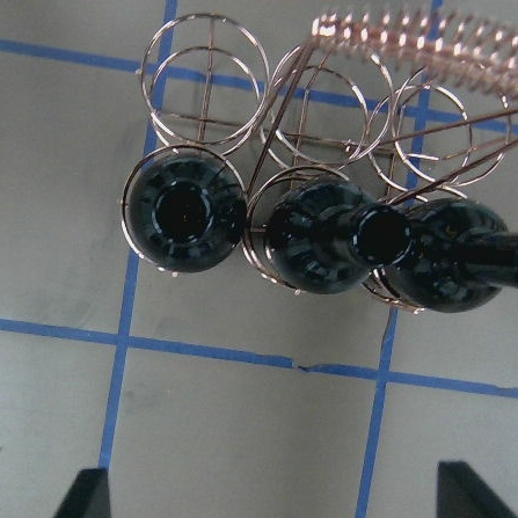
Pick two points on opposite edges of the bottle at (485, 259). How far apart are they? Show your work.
Physical span ≈ 5.7 cm
Edge pixels: (467, 310), (500, 218)
Span in the image = sqrt((500 - 467)^2 + (310 - 218)^2) = 98 px
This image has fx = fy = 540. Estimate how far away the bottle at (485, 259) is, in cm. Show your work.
Distance from the camera = focal length * physical span / span in the image = 540 * 5.7 / 98 = 31.4 cm
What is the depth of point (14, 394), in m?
0.469
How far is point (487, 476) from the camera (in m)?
0.495
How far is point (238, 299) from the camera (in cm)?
47.7
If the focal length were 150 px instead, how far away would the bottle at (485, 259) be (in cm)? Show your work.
Distance from the camera = focal length * physical span / span in the image = 150 * 5.7 / 98 = 8.7 cm
